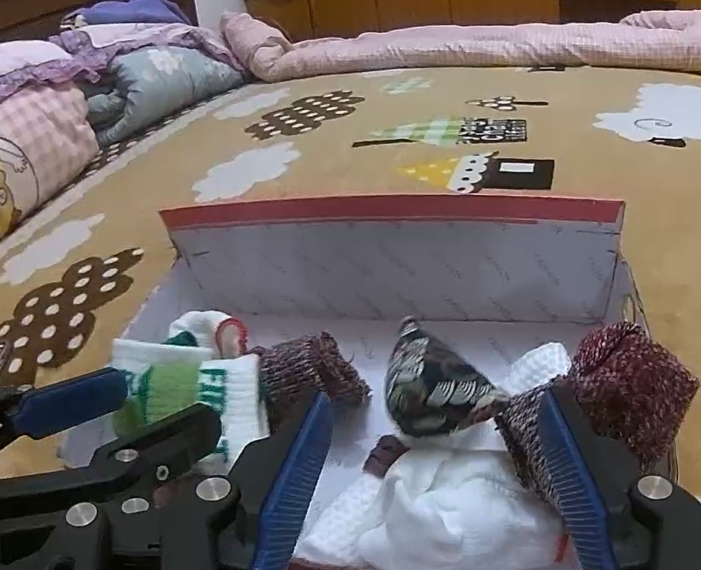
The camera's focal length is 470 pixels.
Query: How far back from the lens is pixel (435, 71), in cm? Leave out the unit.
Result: 96.5
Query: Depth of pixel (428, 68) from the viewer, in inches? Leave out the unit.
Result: 39.9
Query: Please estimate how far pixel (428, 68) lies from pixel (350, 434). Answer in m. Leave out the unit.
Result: 0.987
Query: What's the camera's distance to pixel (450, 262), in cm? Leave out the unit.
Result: 25.1
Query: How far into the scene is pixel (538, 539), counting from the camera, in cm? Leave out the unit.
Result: 14.3
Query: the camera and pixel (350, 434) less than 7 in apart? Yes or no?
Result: no
